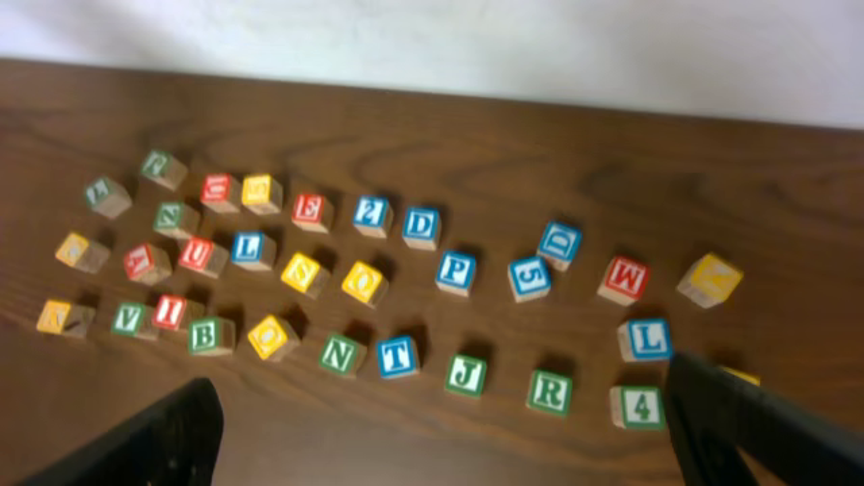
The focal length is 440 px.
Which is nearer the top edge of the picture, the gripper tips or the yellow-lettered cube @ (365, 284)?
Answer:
The yellow-lettered cube @ (365, 284) is nearer the top of the picture than the gripper tips.
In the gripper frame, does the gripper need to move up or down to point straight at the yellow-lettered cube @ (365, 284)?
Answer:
Go down.
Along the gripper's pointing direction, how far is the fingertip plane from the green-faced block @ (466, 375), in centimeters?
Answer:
21.2 centimeters in the pointing direction.
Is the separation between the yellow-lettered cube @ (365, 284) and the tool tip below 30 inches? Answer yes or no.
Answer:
yes
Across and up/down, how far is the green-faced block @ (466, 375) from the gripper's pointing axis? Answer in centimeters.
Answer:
The gripper should go 3.1 centimeters to the right and 18.1 centimeters down.
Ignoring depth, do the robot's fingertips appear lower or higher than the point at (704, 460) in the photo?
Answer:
The robot's fingertips are higher in the photo.
